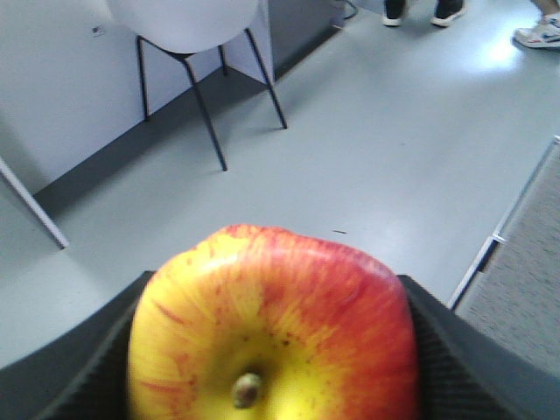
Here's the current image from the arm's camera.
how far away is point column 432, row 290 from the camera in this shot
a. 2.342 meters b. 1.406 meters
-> b
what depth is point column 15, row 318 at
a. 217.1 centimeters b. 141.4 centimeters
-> b
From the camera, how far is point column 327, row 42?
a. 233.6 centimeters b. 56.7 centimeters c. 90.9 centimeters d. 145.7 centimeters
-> a
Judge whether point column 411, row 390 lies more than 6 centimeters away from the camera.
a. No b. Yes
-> b
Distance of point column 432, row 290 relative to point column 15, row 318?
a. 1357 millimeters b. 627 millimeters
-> a
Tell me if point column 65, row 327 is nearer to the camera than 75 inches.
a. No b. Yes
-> b
